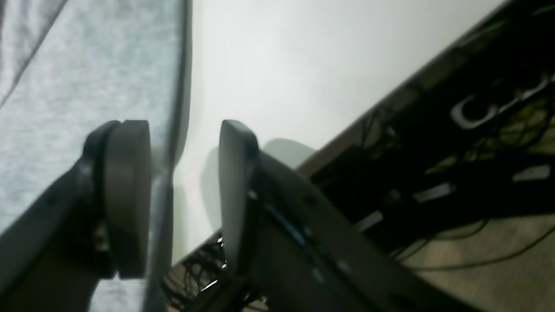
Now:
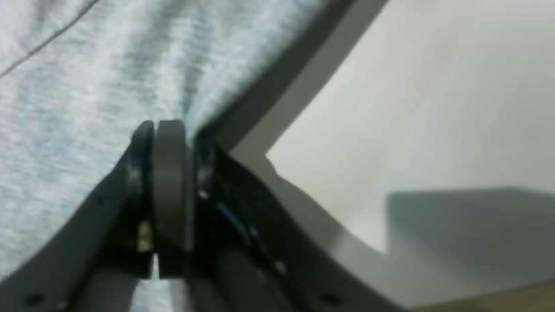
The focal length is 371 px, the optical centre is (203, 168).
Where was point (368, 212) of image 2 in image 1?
[210, 146]
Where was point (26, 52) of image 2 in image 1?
out of view
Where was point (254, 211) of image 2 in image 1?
on the gripper
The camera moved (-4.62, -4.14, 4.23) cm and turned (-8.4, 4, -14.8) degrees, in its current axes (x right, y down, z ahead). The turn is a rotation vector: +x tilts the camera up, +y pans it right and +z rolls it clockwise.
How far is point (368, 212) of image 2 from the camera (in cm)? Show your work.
Same point in image 1: (210, 146)
Lens distortion: small
With the camera's turn undone = (210, 146) rotated by (8.4, -4, 14.8) degrees = (197, 90)
Disparity in x = 197 - 368 = -171 px
Pixels from centre = 197 - 203 = -6 px
Depth = (focal length * move right - pixels from centre * move ahead) / disparity = (371 * (-4.62) - (-6) * 4.23) / (-171) = (-1714.02 - (-25.38)) / (-171) = -1688.64 / (-171) = 9.9 cm
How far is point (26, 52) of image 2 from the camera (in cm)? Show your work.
Same point in image 1: out of view, so can't triangulate
Estimated depth ~ 13.1 cm
